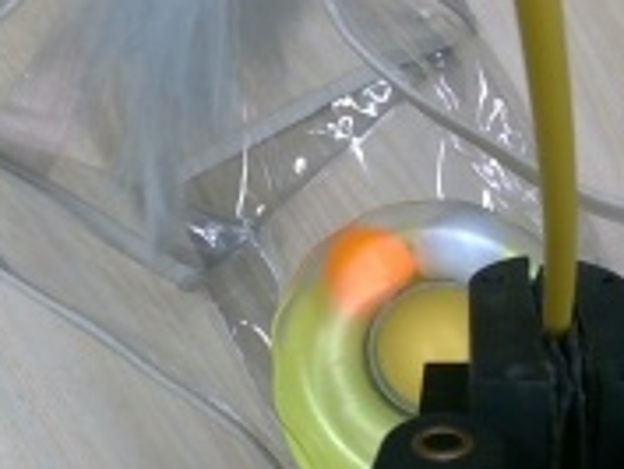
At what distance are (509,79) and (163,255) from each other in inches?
8.39

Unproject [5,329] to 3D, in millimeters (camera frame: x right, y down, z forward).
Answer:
(-147, 48, 416)

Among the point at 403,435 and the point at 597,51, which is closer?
the point at 403,435

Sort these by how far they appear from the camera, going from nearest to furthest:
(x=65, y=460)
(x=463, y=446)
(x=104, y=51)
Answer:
(x=463, y=446)
(x=65, y=460)
(x=104, y=51)

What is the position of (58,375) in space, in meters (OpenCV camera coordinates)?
(-0.122, 0.071, 0.412)

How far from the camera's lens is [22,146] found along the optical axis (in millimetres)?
337

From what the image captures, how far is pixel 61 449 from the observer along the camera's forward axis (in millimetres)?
406

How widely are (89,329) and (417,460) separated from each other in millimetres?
362

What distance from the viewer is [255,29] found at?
17.10 inches

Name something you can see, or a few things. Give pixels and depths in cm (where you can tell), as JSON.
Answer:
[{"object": "orange ball", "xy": [368, 262]}, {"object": "clear plastic bag", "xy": [29, 266]}, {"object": "thin yellow stick", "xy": [530, 65]}, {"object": "grey-white feather", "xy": [206, 12], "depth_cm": 43.5}, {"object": "round yellow disc", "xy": [329, 382]}]

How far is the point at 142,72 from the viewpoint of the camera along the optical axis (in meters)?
0.43

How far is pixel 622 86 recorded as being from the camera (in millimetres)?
437

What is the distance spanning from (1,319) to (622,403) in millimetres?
388

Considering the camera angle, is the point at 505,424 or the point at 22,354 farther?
the point at 22,354

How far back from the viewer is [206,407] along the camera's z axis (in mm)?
409

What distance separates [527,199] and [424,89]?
84 millimetres

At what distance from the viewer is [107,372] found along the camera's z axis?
41.2 centimetres

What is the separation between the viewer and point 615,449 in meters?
0.08
